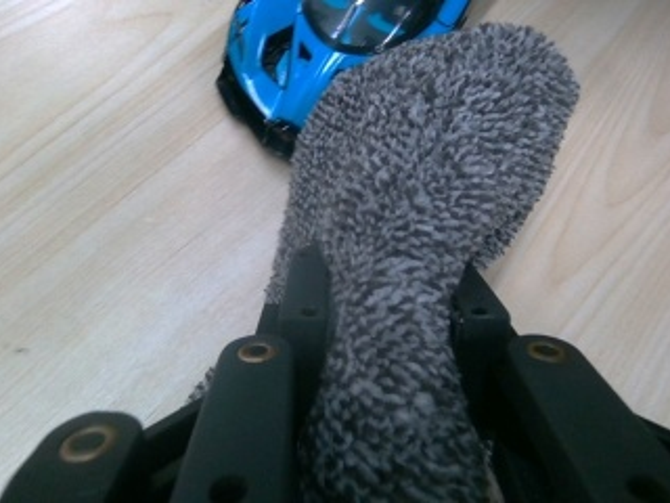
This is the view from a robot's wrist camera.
camera to the spot at pixel (656, 369) distance pls
=> 15cm
Compute the norm of the vector from the spot at pixel (459, 426) to the spot at pixel (185, 351).
=> 9cm
Find the depth of the spot at pixel (442, 434).
=> 6cm
